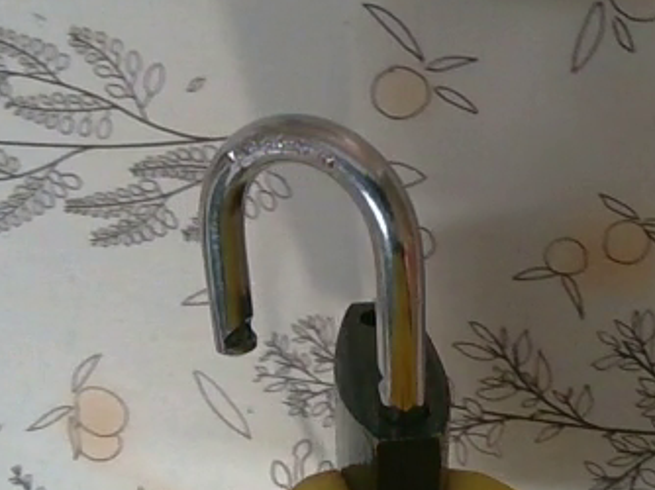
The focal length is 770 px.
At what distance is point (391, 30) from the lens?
0.111 meters

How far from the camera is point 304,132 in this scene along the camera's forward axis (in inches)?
3.13

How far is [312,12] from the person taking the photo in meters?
0.113

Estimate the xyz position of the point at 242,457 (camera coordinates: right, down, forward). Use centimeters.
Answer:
(-1.4, 3.5, 12.9)

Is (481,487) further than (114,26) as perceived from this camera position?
No

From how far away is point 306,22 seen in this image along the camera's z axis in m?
0.114

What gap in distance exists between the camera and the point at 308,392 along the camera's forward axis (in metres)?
0.124

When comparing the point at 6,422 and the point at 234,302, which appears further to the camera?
the point at 6,422

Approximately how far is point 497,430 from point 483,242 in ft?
0.099

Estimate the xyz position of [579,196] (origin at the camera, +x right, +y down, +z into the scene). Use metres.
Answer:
(0.037, -0.007, 0.110)

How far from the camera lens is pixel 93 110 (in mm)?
123

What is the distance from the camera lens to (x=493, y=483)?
0.086 m

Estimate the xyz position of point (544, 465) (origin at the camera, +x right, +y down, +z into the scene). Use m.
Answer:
(0.034, 0.035, 0.118)

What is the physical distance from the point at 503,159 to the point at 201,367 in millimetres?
59

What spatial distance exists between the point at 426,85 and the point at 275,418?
0.192ft

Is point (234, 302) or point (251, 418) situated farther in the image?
point (251, 418)

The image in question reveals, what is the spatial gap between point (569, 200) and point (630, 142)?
12mm

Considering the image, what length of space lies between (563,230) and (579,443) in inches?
1.33

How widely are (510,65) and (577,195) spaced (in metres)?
0.021

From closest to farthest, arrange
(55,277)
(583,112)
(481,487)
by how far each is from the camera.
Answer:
(481,487) < (583,112) < (55,277)

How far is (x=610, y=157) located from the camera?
4.26 inches

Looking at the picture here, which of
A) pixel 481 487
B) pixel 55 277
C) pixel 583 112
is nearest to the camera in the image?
pixel 481 487

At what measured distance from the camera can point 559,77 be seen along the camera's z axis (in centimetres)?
10.8
